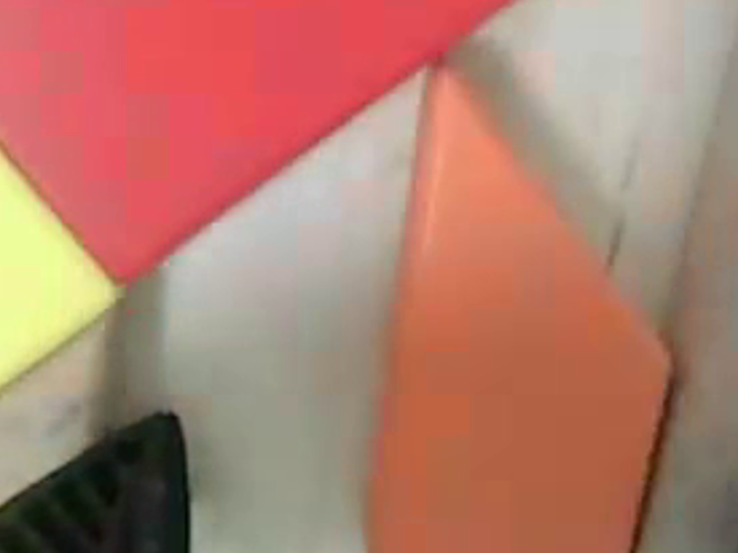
How far away from the viewer does the orange parallelogram at pixel (511, 430) sit?
a. 123 millimetres
b. 87 millimetres
c. 61 millimetres
d. 174 millimetres
a
What's the camera depth reading for the point at (301, 449)?
a. 79 millimetres
b. 128 millimetres
b
how far is it the point at (524, 242) to the point at (446, 412)
19 millimetres.
How far away does the point at (728, 9) sit from the point where this was shot?
a. 119 millimetres
b. 180 millimetres
c. 272 millimetres
d. 78 millimetres
a
